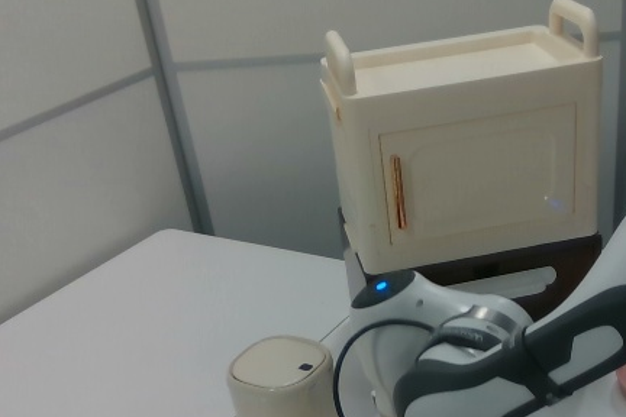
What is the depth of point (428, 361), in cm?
75.7
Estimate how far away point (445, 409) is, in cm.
73.1
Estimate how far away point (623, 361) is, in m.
0.676
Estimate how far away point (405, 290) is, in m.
0.817
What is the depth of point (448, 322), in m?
0.810
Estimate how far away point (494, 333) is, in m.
0.786
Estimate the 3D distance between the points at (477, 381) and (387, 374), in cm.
15.1
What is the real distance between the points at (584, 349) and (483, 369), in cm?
8.5
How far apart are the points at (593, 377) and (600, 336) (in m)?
0.038
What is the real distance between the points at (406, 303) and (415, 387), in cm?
10.4
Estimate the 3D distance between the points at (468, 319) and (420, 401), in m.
0.102
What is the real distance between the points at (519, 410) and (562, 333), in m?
0.081
